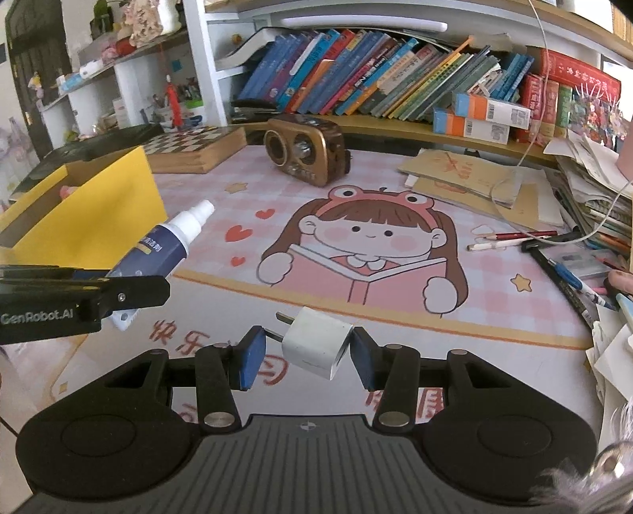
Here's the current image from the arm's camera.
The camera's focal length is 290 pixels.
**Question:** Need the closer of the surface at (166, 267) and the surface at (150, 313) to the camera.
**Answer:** The surface at (166, 267)

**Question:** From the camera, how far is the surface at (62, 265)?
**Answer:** 8.9 in

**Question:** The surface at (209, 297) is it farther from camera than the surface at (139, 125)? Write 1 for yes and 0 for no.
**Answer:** 0

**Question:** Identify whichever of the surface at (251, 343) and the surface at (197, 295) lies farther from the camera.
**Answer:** The surface at (197, 295)

